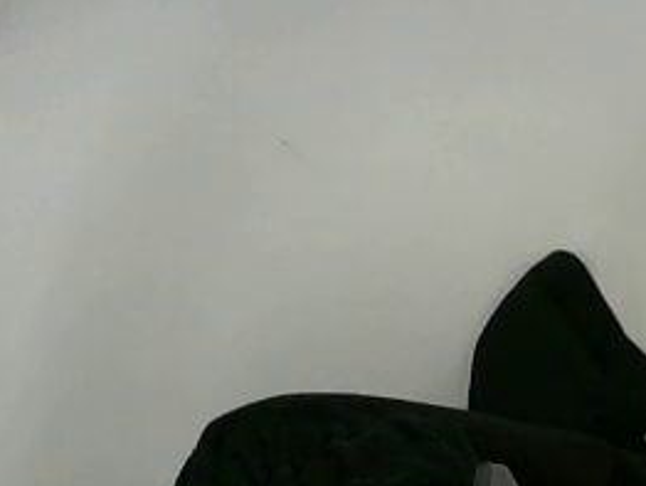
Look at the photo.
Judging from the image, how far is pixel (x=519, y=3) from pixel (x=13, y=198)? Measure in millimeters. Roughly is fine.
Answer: Approximately 319 millimeters
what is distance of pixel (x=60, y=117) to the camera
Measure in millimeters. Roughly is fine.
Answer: Approximately 627 millimeters
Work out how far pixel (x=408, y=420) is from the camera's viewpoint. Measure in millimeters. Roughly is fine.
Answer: Approximately 135 millimeters
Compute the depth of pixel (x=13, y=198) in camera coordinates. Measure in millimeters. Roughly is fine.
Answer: Approximately 617 millimeters
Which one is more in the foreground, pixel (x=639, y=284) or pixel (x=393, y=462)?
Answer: Pixel (x=393, y=462)
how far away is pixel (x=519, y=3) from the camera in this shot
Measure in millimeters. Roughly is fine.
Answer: Approximately 552 millimeters
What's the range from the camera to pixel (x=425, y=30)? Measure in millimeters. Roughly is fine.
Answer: Approximately 565 millimeters
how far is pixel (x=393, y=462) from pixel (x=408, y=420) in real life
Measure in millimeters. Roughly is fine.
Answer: Approximately 9 millimeters
